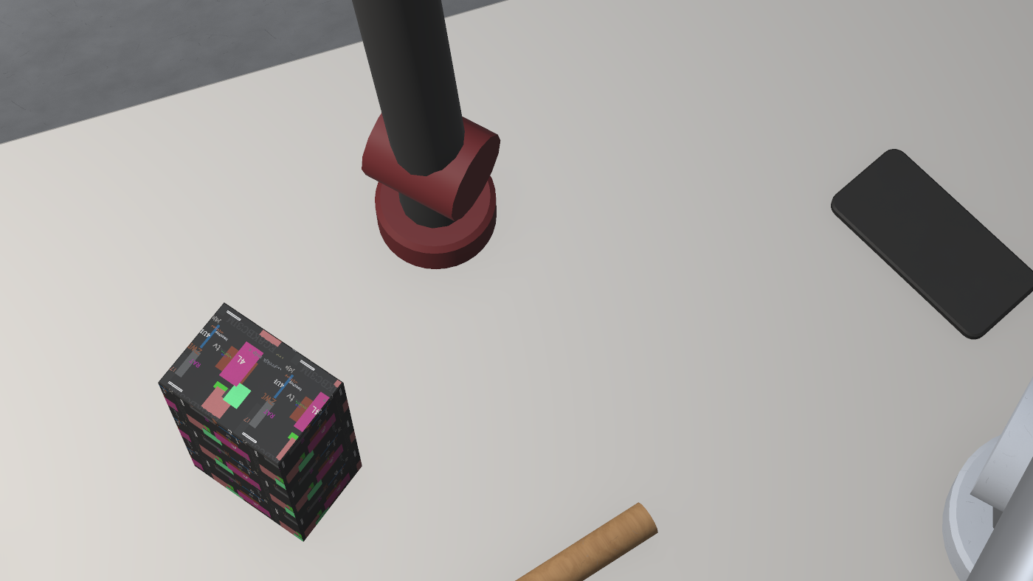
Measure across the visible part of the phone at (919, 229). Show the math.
True size ≈ 14.7 cm
Endpoints: (860, 173), (1008, 313)
Size in the image = √((1008 − 860)² + (313 − 173)²) = 204 px
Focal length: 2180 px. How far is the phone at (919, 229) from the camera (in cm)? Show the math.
Depth = focal length × true size ÷ size in the image = 2180 × 14.7 ÷ 204 = 157.1 cm
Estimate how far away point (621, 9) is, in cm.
165.5
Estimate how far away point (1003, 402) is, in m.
1.526
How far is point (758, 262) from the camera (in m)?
1.570
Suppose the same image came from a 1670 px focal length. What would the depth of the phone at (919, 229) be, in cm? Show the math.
Depth = focal length × true size ÷ size in the image = 1670 × 14.7 ÷ 204 = 120.3 cm
